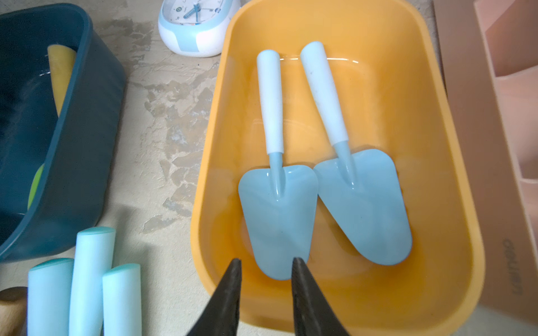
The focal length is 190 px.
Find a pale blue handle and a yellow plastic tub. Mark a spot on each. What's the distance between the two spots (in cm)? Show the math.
Pale blue handle: at (312, 54), depth: about 19.7 cm
Yellow plastic tub: at (419, 296), depth: about 11.3 cm
Offset across the image: about 18.7 cm
Depth offset = 19.7 - 11.3 = 8.4 cm
Straight-line distance = sqrt(offset across the image^2 + depth offset^2) = sqrt(18.7^2 + 8.4^2) = 20.5 cm
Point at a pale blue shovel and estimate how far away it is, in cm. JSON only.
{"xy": [359, 183], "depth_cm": 16.6}
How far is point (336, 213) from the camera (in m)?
0.16
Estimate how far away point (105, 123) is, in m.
0.20
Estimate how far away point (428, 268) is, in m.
0.12
